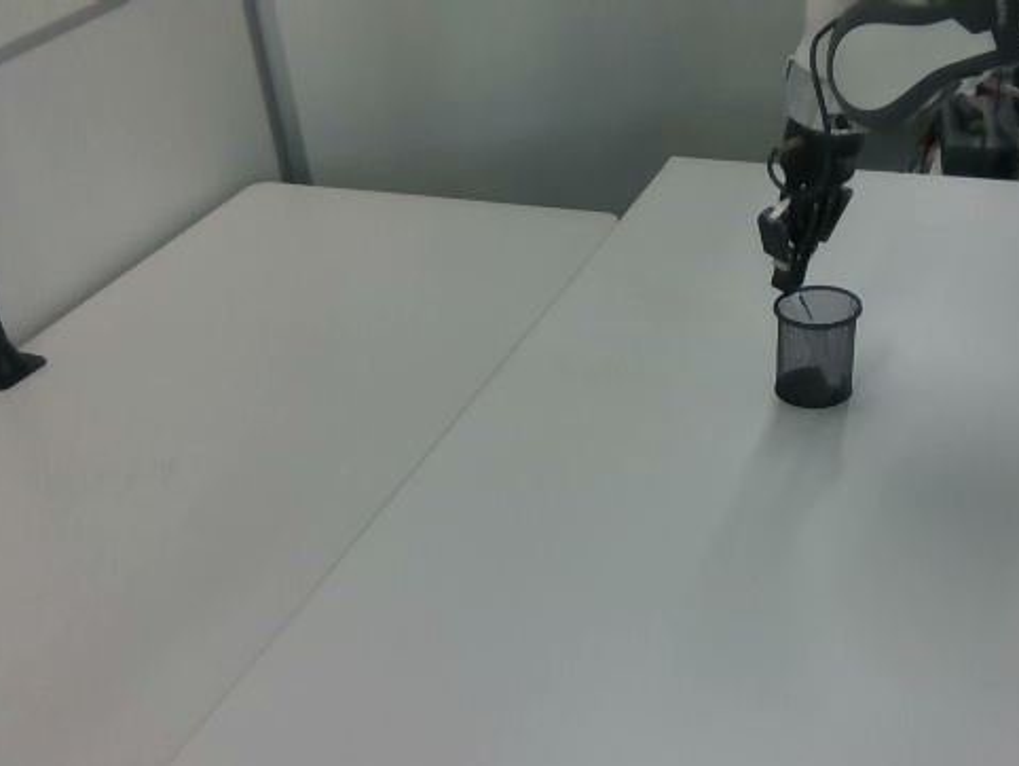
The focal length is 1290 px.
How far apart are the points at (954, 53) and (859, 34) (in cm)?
7.9
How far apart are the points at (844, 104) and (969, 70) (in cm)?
10.8
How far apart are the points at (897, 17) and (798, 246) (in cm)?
29.9
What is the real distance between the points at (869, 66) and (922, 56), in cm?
4.2
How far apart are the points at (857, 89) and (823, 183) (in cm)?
18.2
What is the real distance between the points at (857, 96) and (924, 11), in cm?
8.1
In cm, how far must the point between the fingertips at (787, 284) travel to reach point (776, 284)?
2.2
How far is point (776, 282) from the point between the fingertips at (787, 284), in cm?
2.4
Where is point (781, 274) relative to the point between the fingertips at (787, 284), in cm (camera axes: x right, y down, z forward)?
-1.1, -0.6, -2.8
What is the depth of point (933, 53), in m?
1.00
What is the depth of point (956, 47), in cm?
99.1
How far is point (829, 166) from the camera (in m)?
1.21
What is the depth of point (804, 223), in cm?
126.3
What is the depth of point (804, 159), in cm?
121.3
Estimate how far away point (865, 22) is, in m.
1.02
